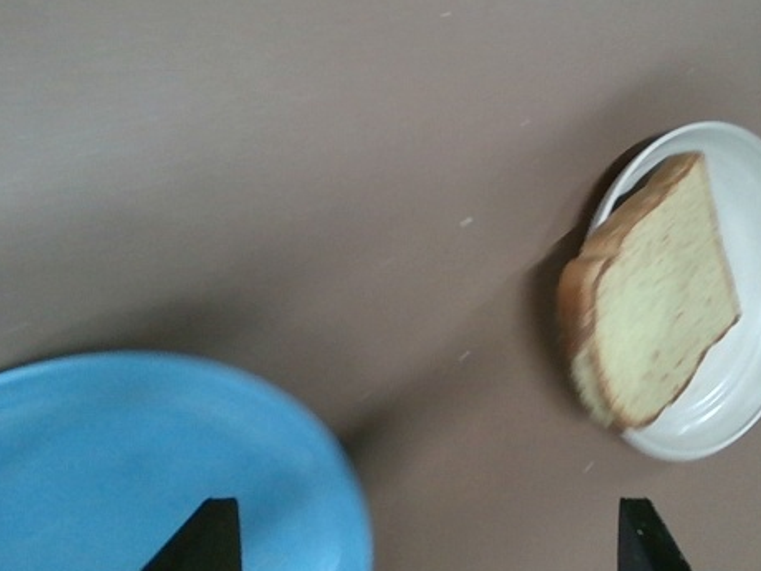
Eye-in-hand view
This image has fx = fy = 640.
Along the approach direction, how far is the bread slice past the fingertips?
A. 17 cm B. 4 cm C. 8 cm D. 2 cm
A.

To aim at the bread slice, must I shift up or down in what my camera sees?
A. down B. up
B.

The bread slice, left or right of the fingertips, and how much?
A. right 10 cm B. left 10 cm
A.

